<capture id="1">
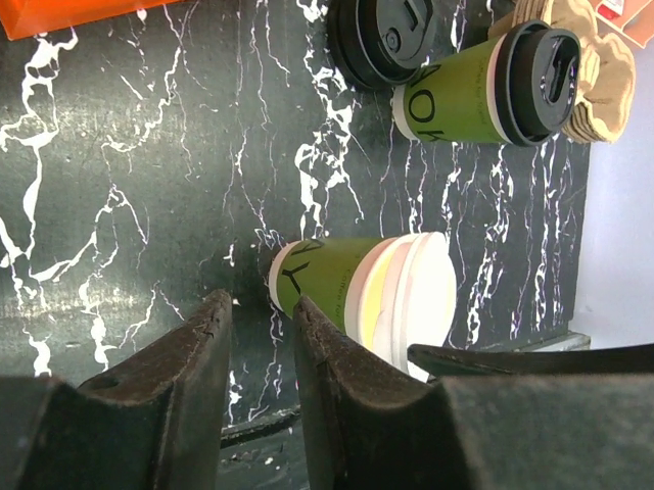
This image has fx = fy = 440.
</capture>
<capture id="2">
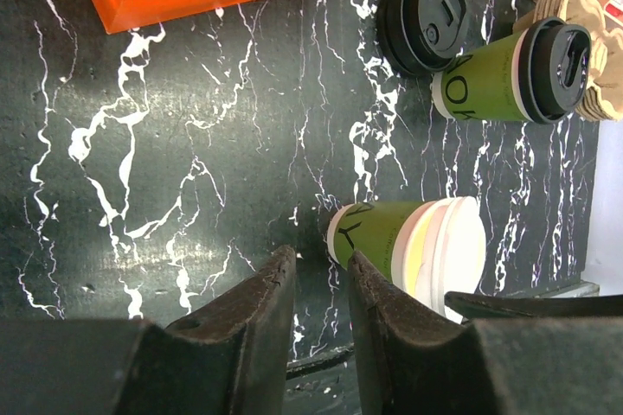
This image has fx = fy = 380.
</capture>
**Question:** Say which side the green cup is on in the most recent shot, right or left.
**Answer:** Right

